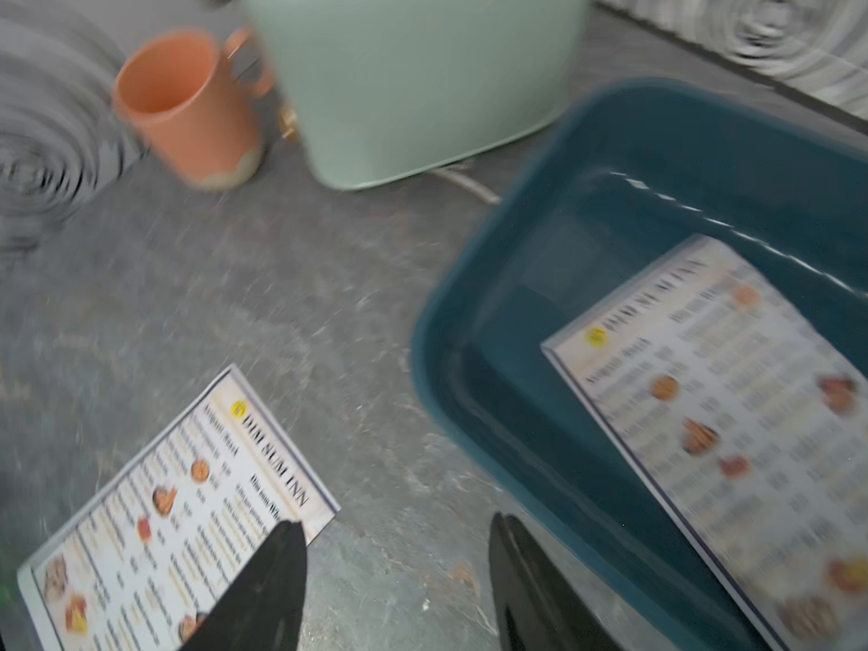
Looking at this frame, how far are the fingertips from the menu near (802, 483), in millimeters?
That's about 264 millimeters.
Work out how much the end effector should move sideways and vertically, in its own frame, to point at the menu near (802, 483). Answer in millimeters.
You'd move 230 millimeters right and 89 millimeters down.
